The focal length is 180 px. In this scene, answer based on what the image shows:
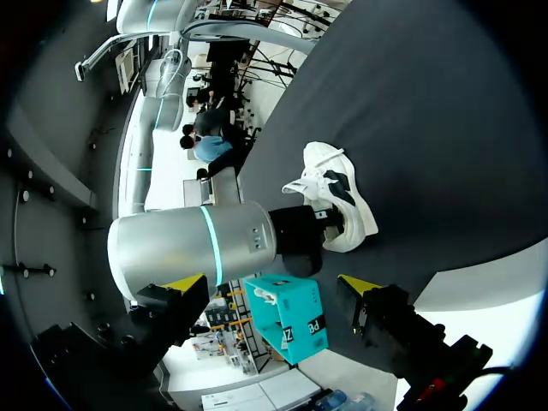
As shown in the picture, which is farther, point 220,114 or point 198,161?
point 198,161

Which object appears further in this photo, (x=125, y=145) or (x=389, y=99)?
(x=125, y=145)

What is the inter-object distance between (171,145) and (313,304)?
4.033 meters

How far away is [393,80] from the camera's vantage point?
229 millimetres

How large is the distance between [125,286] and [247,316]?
3.619 metres

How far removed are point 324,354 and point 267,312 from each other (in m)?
1.751

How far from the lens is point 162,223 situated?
0.153m

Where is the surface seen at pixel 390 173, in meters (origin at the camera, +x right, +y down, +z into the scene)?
(0.233, -0.072, 0.299)

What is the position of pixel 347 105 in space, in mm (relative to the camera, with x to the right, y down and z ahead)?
(181, -252, 358)

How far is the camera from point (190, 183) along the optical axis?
125.82 inches

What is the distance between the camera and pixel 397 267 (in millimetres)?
296

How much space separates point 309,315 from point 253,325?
3305 mm

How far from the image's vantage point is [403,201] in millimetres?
278

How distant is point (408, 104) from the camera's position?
8.69 inches

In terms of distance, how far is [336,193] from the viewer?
13.99 inches

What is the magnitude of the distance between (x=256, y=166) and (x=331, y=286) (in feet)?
2.218

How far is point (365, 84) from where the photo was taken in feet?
0.964

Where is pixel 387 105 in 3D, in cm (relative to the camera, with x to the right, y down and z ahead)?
(23.2, -21.0, 26.5)

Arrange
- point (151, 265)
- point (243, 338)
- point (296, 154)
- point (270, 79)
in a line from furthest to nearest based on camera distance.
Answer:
point (243, 338) → point (270, 79) → point (296, 154) → point (151, 265)

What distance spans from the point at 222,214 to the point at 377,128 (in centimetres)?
34.3

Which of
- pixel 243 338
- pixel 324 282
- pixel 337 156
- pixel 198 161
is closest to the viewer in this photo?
pixel 337 156

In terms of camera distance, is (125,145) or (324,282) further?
(125,145)

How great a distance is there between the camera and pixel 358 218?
1.102ft
